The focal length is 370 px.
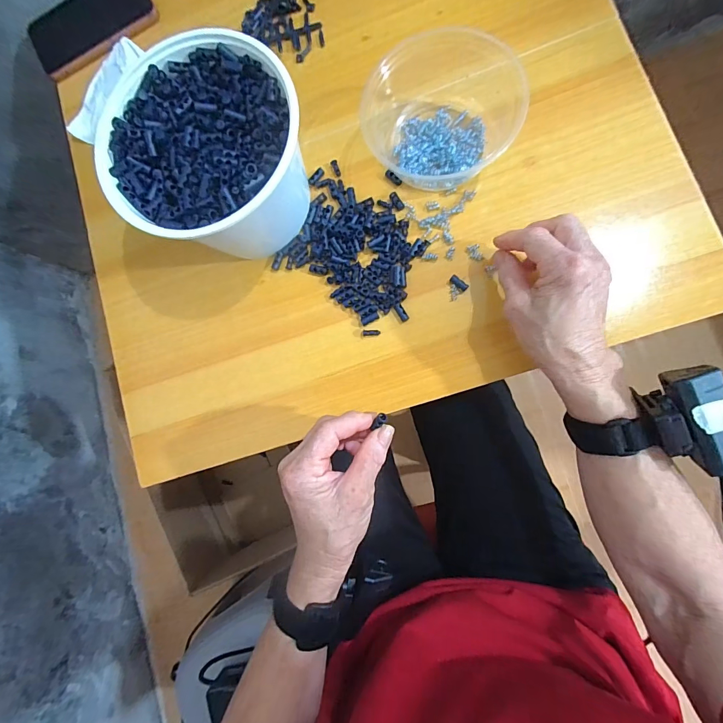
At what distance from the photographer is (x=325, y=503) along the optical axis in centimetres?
26.0

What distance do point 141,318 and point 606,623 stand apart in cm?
55.1

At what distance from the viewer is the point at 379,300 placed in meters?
0.36

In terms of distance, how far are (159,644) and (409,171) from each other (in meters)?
1.15

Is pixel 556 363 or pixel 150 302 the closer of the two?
pixel 556 363

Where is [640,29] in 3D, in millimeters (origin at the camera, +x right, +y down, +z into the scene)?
(577, -687, 768)

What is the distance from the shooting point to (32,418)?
798mm

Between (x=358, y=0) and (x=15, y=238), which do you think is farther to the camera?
(x=15, y=238)

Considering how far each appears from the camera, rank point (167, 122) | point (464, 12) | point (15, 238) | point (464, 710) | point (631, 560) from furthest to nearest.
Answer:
1. point (15, 238)
2. point (464, 12)
3. point (167, 122)
4. point (631, 560)
5. point (464, 710)

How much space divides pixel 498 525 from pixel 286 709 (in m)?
0.25

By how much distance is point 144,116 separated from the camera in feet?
1.01

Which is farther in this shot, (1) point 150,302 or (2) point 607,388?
(1) point 150,302

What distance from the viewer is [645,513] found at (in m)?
0.27

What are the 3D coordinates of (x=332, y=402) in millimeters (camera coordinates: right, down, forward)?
(-29, 40, 366)

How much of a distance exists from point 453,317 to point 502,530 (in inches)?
9.02

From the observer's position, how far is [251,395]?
38.4 centimetres

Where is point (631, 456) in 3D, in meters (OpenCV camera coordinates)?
(0.198, 0.069, 0.272)

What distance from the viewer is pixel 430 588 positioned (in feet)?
1.27

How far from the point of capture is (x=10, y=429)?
2.469ft

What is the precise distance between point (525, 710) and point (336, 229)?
393 millimetres

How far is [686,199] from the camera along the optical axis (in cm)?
32.9

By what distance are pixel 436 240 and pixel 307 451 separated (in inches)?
9.24

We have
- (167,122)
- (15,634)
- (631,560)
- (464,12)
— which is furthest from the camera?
(15,634)
